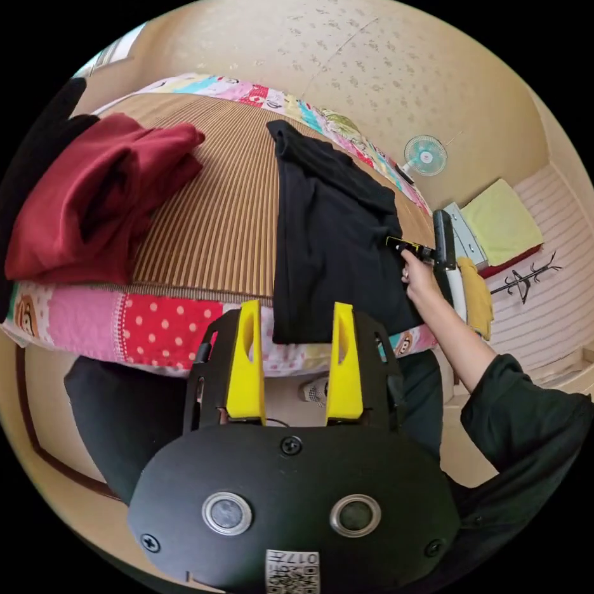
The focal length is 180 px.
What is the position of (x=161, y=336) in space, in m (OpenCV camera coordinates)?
(-0.185, 0.051, 0.200)

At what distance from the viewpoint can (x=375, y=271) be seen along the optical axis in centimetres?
41.0

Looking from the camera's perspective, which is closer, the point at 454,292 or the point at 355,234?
the point at 355,234

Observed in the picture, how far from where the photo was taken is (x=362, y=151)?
1.096 m

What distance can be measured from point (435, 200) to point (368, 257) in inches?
115.90

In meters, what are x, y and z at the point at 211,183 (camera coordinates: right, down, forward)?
(-0.183, -0.244, 0.314)

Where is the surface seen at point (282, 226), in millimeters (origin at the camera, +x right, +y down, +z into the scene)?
(-28, -136, 334)

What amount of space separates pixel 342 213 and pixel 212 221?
321 millimetres

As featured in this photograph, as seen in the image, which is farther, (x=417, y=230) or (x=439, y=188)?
(x=439, y=188)

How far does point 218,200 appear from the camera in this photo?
1.009 ft

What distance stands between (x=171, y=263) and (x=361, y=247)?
404 mm

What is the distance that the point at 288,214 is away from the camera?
350 mm

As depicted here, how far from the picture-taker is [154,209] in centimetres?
23.9

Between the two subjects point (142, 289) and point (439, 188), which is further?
point (439, 188)

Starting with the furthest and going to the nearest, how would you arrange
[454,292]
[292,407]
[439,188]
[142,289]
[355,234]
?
[439,188]
[292,407]
[454,292]
[355,234]
[142,289]

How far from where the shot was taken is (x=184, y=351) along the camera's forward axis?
0.216 meters

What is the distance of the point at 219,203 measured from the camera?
30.6cm

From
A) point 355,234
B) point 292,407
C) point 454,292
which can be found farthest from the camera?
point 292,407

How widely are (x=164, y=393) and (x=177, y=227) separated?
0.285m

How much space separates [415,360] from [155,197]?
2.897 feet

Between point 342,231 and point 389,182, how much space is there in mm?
1067

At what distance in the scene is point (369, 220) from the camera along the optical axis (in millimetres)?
475

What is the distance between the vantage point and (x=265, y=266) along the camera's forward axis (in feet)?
0.985
